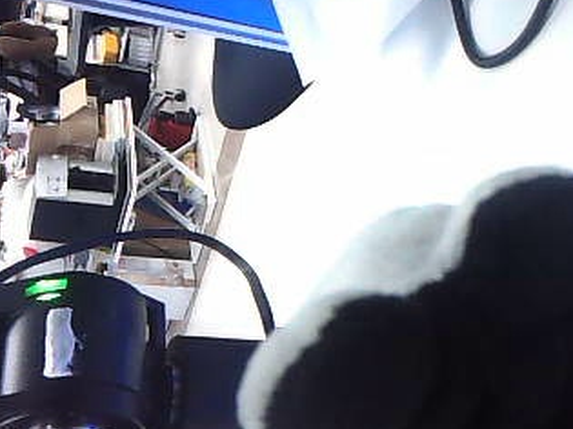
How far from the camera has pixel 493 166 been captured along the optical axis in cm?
26.2

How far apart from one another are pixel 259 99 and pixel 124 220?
6.851ft

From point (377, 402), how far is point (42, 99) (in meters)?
3.94

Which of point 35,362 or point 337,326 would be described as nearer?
point 337,326

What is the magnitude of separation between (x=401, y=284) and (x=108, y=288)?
0.28 m

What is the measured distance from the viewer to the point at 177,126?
3.87 m

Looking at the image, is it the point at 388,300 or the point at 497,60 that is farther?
the point at 497,60

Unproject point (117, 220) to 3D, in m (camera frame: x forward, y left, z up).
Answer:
(3.527, 0.684, -0.025)

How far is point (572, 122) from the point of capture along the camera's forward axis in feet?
0.74

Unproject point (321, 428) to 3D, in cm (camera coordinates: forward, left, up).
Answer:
(8.8, -0.4, -2.2)

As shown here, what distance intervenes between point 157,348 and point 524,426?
28.4cm

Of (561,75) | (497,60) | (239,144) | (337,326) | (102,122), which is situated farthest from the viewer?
(102,122)

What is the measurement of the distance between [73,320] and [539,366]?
0.887ft

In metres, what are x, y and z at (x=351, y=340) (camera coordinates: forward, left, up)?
(0.086, -0.007, -0.013)

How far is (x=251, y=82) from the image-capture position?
146.9 cm

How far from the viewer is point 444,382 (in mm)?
92

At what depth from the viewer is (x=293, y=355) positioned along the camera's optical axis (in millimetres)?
87

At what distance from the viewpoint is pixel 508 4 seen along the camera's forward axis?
0.26 m

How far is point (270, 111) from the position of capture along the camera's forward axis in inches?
59.03

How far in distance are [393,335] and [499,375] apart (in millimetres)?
17

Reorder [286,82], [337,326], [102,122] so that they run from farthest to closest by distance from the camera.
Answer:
[102,122]
[286,82]
[337,326]

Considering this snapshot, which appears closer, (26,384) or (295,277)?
(26,384)

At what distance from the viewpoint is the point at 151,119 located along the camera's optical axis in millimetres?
3879
